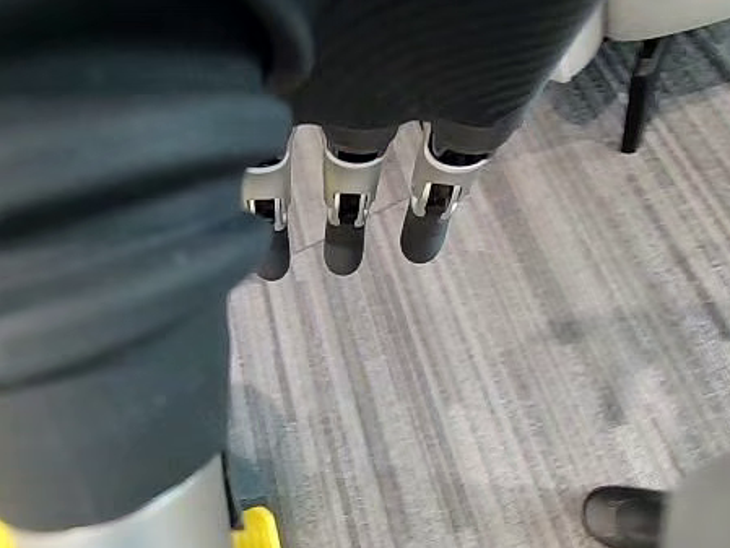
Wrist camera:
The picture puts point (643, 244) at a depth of 605 millimetres.
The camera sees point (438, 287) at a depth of 674 millimetres.
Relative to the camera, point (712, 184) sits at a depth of 602 millimetres.
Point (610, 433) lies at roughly 551 millimetres from the camera.
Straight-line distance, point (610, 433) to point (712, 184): 302 millimetres.
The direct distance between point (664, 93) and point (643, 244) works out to 201 millimetres.
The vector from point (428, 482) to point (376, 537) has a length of 94 millimetres.
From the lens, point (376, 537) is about 591 millimetres away.
